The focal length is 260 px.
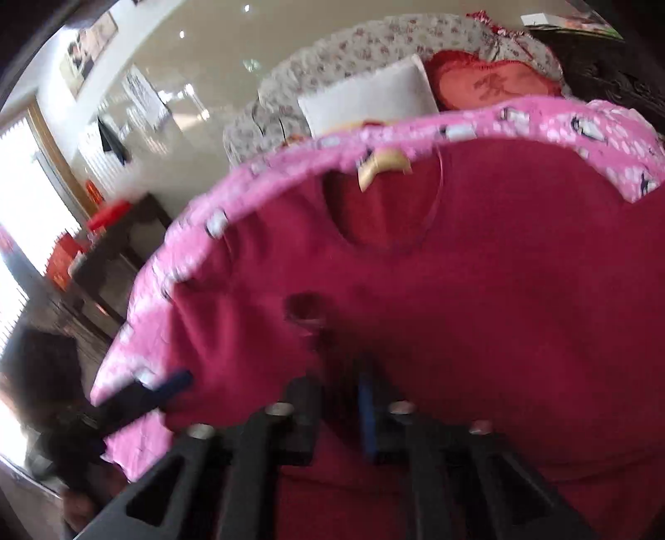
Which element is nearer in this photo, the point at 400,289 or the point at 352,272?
the point at 400,289

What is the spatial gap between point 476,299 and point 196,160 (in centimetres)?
158.9

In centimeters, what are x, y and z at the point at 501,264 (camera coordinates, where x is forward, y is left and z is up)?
(10.9, -8.3, 1.6)

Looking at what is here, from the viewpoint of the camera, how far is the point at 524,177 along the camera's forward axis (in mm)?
109

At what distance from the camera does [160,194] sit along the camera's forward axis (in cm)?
138.8

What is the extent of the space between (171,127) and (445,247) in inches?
64.45

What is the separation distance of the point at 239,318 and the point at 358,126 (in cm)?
56.9

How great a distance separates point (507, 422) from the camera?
0.08 m

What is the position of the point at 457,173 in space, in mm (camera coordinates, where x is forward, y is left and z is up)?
(138, -79, 79)

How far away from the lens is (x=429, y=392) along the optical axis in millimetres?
104

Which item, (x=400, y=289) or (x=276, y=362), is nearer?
(x=400, y=289)

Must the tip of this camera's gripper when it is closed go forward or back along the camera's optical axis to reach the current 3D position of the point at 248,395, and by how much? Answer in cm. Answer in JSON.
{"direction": "forward", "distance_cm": 2.5}

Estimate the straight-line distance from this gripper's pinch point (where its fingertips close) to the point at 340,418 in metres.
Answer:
0.03

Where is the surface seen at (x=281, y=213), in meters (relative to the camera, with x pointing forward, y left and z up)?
(0.214, 0.046, 0.072)

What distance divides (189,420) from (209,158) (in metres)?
1.47

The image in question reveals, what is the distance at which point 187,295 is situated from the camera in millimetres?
241

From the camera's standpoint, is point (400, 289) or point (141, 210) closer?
point (400, 289)

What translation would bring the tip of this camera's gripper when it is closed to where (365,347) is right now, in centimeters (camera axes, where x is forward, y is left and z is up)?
(0.4, -1.5, 0.9)

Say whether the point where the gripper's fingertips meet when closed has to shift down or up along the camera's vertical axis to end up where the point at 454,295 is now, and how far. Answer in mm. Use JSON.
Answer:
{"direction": "up", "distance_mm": 36}

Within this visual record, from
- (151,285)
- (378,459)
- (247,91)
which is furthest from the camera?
(247,91)

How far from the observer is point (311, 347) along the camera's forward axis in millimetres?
151

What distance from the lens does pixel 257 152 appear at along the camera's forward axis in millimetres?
798

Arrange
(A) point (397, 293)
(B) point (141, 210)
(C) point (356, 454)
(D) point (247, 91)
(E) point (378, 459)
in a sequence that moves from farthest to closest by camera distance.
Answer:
(B) point (141, 210), (D) point (247, 91), (A) point (397, 293), (C) point (356, 454), (E) point (378, 459)

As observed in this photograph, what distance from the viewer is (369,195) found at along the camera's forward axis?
7.13 inches

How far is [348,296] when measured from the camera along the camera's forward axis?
0.16 m

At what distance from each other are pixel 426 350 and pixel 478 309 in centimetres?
3.2

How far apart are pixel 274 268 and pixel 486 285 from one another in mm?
161
